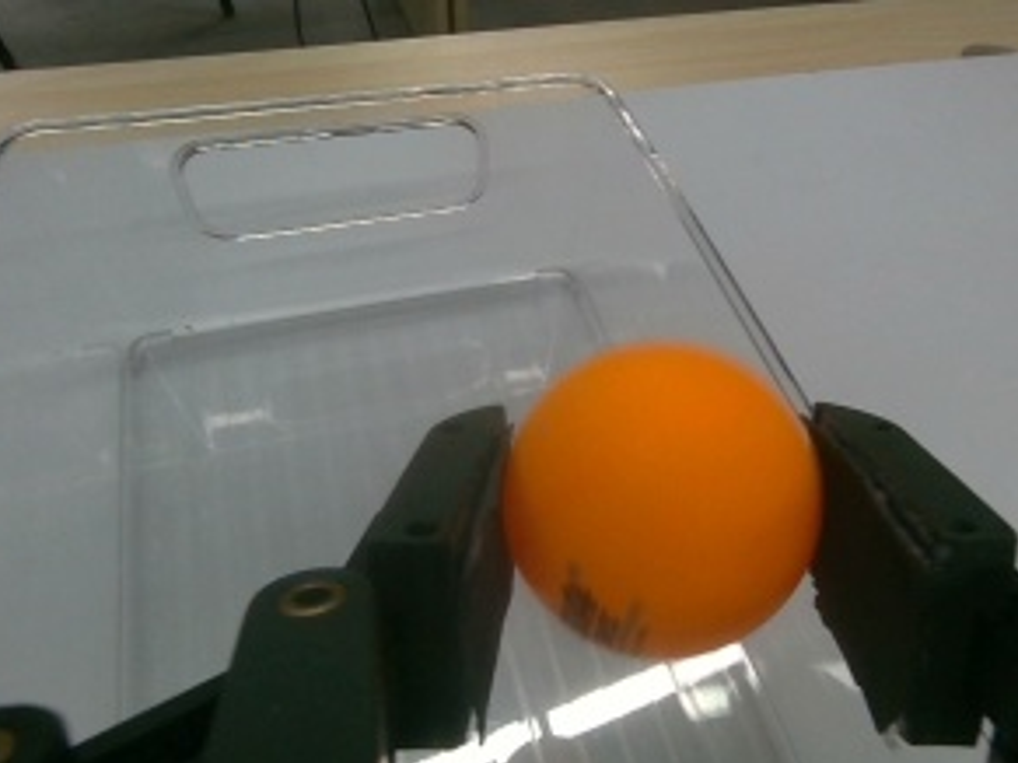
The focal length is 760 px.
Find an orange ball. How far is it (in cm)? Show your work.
Location: (662, 474)
Endpoints: (552, 388), (775, 611)
Apparent size = √((775 − 552)² + (611 − 388)²) = 315 px
Real size ≈ 3.5 cm
Depth = focal length × real size / apparent size = 760 × 3.5 / 315 = 8.4 cm
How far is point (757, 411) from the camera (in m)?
0.083
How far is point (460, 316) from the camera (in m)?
0.267
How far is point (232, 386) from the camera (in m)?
0.241
